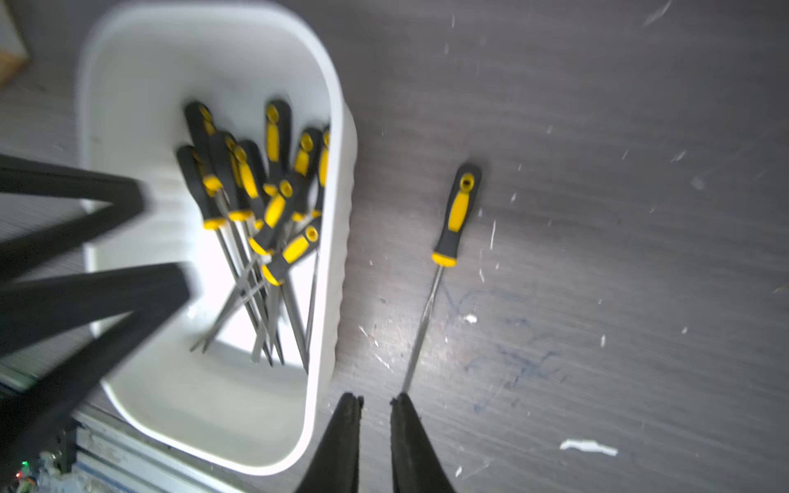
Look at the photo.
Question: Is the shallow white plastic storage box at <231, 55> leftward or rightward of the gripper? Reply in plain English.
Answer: Relative to my fingers, the shallow white plastic storage box at <231, 55> is on my left.

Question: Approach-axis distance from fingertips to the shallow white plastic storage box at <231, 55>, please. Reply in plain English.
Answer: To be level with the shallow white plastic storage box at <231, 55>, the gripper must still advance 12.3 centimetres.

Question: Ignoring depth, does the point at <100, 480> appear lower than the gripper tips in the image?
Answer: Yes.

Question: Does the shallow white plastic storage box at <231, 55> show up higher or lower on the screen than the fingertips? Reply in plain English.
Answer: In the image, the shallow white plastic storage box at <231, 55> appears higher than the fingertips.

